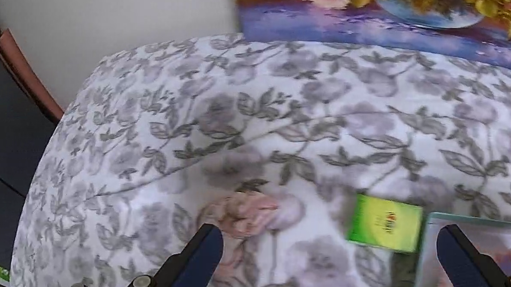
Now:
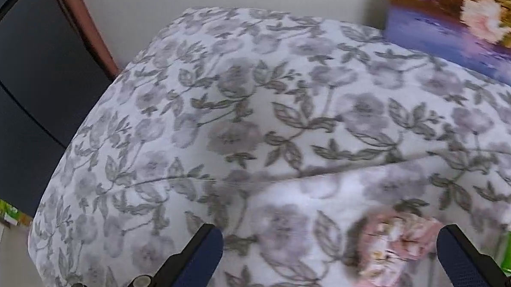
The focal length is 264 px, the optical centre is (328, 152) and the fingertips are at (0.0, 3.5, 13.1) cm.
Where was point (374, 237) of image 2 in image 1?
[207, 218]
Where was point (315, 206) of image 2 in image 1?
[172, 200]
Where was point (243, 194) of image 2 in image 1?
[125, 199]
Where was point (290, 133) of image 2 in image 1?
[160, 144]
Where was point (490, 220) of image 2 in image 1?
[342, 187]
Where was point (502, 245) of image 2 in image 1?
[354, 212]
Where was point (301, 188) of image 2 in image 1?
[160, 187]
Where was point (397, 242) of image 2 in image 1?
[227, 220]
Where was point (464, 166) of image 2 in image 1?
[305, 137]
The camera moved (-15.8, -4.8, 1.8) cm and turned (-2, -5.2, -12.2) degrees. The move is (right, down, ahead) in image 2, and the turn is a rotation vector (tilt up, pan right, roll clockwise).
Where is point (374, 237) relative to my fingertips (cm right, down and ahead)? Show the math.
In image 1: (207, 218)
Lens distortion: too large to triangulate
Estimated depth ≈ 24.1 cm
Right of the camera ≈ 4.4 cm
Down from the camera ≈ 8.1 cm
From the fingertips = (right, down, depth) − fingertips = (4.4, 8.1, 24.1) − (0.0, 3.5, 13.1) = (4.4, 4.6, 11.0) cm
Between the fingers? no
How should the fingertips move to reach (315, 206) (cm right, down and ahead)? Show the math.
In image 1: (172, 200)
Lens distortion: too large to triangulate
Estimated depth ≈ 28.0 cm
Right of the camera = (x − centre x) × depth / focal length = (315 − 328) × 28.0 / 264 = -1.4 cm
Down from the camera = (y − centre y) × depth / focal length = (206 − 152) × 28.0 / 264 = 5.7 cm
From the fingertips = (right, down, depth) − fingertips = (-1.4, 5.7, 28.0) − (0.0, 3.5, 13.1) = (-1.4, 2.2, 14.9) cm
Between the fingers? no
